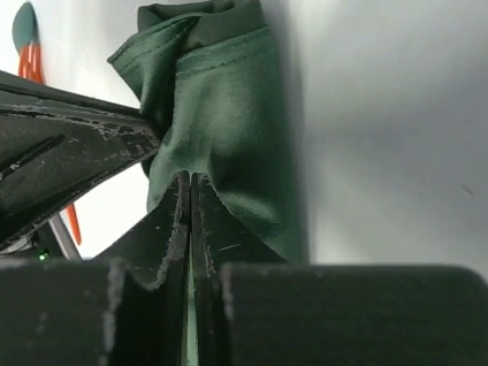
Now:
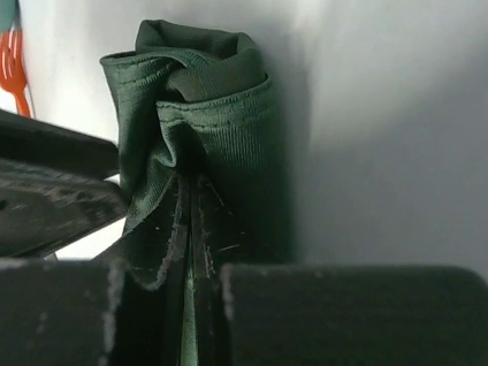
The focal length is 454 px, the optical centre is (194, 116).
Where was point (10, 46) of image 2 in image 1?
[30, 60]
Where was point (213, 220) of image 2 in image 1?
on the gripper
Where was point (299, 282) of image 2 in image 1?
on the gripper
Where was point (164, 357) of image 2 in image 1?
on the gripper
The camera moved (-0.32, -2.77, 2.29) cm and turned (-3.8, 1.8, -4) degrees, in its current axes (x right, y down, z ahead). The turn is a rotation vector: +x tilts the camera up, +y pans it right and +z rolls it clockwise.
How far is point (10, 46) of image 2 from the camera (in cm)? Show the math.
In image 1: (30, 60)
Lens distortion: small
Corrected for the turn = (30, 60) rotated by (3.8, -1.8, 4) degrees = (17, 16)
Parallax in y = 16 − 46 = -30 px
Pixels from centre = 16 − 116 = -100 px
Depth = (focal length × move down − pixels from centre × move ahead) / parallax = (454 × (-2.77) − (-100) × 2.29) / (-30) = (-1257.58 − (-229)) / (-30) = -1028.58 / (-30) = 34.3 cm
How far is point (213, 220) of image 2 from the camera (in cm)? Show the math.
In image 1: it moves with the camera, so can't triangulate
Depth by eye ≈ 10.1 cm
